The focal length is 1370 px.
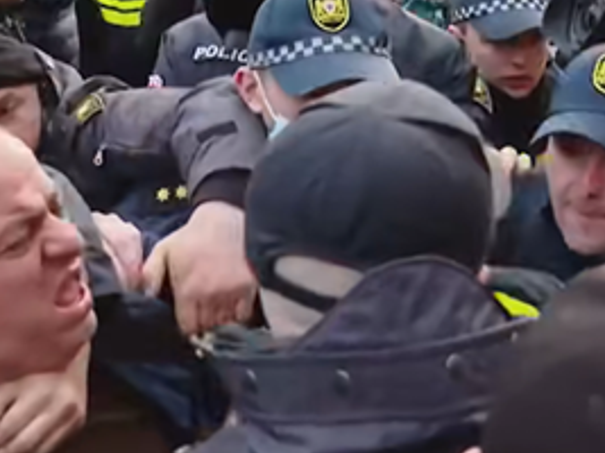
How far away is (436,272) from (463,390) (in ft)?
0.48

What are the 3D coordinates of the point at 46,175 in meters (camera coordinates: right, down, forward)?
(-0.41, -0.08, 2.15)

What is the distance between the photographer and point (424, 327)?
1.57 m

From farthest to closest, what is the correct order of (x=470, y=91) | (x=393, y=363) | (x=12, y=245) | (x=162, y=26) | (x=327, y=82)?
(x=162, y=26) > (x=470, y=91) > (x=327, y=82) > (x=12, y=245) > (x=393, y=363)

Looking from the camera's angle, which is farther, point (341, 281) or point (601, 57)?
point (601, 57)

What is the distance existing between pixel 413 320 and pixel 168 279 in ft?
3.19

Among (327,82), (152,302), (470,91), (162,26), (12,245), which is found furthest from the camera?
(162,26)

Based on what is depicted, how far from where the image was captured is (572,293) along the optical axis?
128 centimetres

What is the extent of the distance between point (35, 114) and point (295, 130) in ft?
5.35

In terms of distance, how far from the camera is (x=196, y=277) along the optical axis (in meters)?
2.37

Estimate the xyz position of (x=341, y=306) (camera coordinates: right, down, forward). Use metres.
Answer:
(0.04, 0.09, 1.60)

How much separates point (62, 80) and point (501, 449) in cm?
291

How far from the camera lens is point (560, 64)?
4.38 metres

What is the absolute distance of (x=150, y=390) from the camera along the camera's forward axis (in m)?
2.25

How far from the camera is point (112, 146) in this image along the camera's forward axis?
3.35m

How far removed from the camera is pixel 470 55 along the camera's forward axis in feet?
14.8

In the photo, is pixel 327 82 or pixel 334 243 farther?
pixel 327 82

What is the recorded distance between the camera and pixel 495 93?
4.50 meters

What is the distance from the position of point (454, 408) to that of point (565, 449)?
394 mm

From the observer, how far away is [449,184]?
175 cm

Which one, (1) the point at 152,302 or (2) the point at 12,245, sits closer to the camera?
(2) the point at 12,245

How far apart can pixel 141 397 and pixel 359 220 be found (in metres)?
0.70

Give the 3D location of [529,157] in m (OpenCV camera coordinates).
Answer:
(0.59, -0.18, 3.64)
